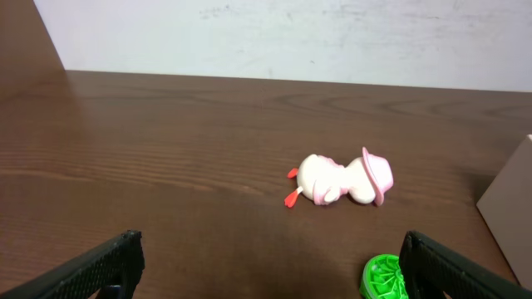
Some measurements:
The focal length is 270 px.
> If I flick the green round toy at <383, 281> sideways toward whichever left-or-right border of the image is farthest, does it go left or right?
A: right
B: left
B: left
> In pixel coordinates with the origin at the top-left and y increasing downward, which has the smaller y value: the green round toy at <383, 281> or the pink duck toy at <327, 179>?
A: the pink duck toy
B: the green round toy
A: the pink duck toy
